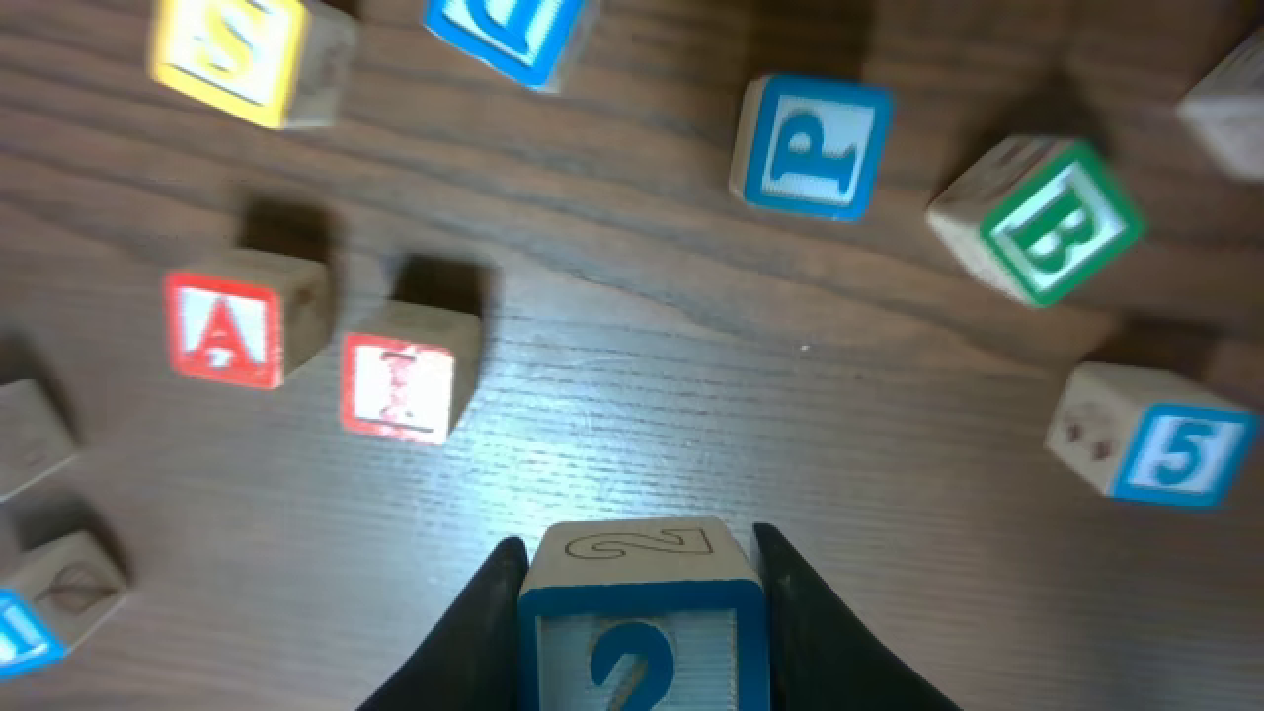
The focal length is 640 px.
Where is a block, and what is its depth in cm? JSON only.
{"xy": [642, 611], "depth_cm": 7.6}
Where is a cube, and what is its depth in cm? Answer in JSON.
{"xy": [251, 56], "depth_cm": 14.5}
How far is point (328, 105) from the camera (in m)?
0.171
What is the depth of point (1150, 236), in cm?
18.2
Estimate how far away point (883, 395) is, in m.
0.202
